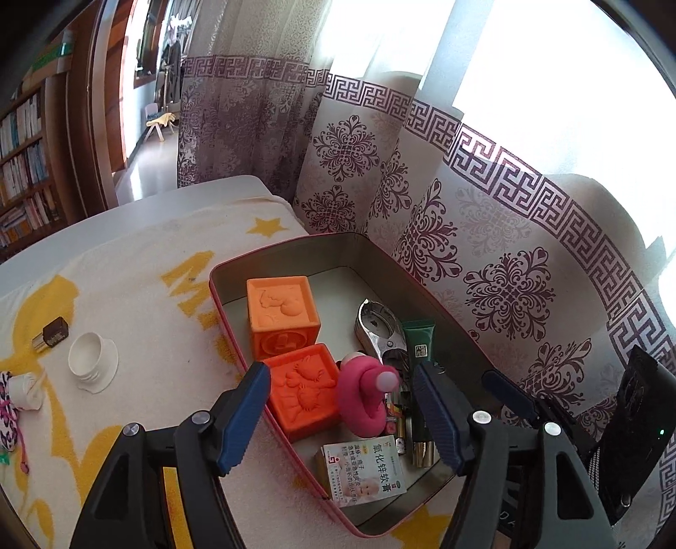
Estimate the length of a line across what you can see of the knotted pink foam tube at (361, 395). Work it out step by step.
Actual size ≈ 3.1 cm
Opposite edges: (335, 387), (383, 402)
Size in pixels = √((383 - 335)² + (402 - 387)²) = 50 px
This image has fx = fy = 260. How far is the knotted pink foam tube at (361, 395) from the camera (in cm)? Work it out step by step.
Distance = focal length × actual size / size in pixels = 260 × 3.1 / 50 = 16.1 cm
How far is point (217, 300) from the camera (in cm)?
18.6
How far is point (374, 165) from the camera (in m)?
0.442
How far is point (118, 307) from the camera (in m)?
0.212
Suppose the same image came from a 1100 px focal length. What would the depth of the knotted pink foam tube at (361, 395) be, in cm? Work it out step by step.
Distance = focal length × actual size / size in pixels = 1100 × 3.1 / 50 = 68.2 cm
